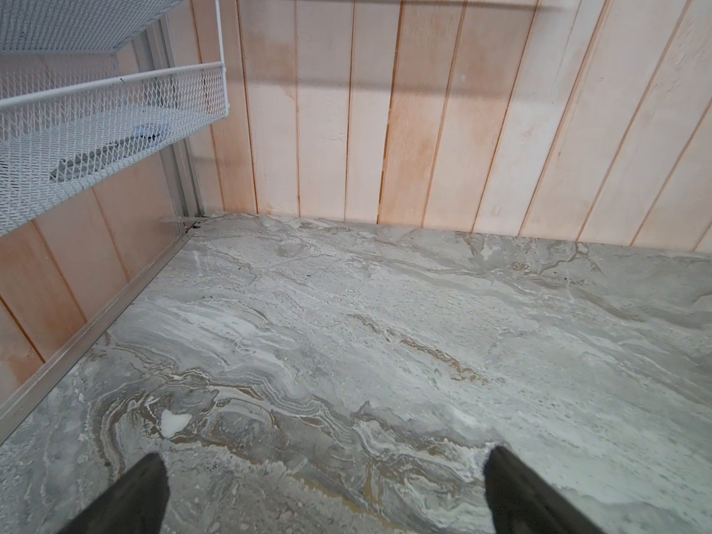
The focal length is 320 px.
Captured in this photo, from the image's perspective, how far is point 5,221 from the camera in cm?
14.3

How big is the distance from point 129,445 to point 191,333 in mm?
96

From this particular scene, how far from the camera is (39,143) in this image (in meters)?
0.16

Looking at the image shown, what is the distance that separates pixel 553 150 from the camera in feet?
1.45

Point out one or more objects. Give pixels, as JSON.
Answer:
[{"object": "white wire mesh rack", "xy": [21, 133]}]

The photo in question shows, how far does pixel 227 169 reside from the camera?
1.559 feet

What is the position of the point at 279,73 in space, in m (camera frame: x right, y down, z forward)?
(-0.099, -0.229, 0.415)

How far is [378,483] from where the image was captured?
19.4cm

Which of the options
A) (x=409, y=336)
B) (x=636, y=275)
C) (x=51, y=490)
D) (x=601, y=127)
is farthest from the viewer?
(x=601, y=127)

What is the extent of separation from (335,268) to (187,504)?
0.24m

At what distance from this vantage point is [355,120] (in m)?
0.44

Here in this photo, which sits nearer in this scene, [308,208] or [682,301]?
[682,301]

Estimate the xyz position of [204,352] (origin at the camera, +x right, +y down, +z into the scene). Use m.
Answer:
(-0.128, 0.068, 0.259)

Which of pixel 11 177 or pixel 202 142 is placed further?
pixel 202 142

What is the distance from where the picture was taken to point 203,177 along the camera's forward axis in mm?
482

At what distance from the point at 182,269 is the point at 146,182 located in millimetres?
153

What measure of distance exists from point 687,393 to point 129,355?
44.1cm

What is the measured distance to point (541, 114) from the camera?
42.4cm
